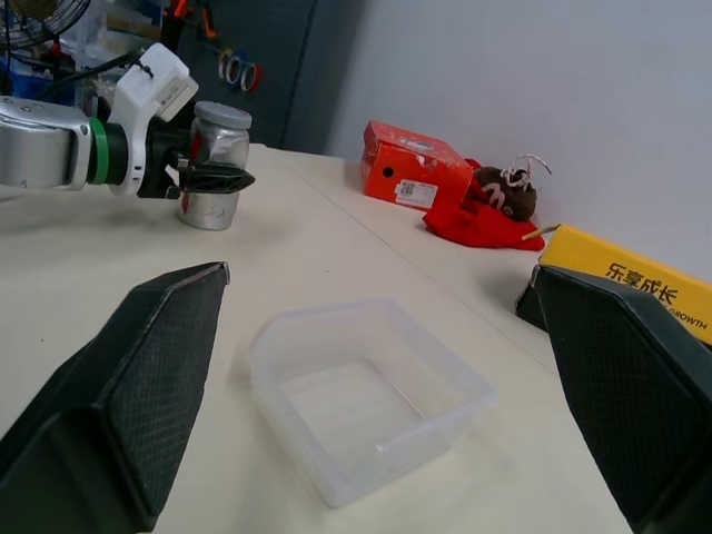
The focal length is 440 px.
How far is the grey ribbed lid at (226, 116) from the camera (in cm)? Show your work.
Actual size ~ 5.0 cm
Opposite edges: (195, 106), (251, 124)
Size in the image = sqrt((251 - 195)**2 + (124 - 106)**2) = 59 px
Distance from the camera = focal length * actual size / size in the image = 440 * 5.0 / 59 = 37.3 cm
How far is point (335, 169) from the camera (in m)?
0.788
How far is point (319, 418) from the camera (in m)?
0.253
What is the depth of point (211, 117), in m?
0.382
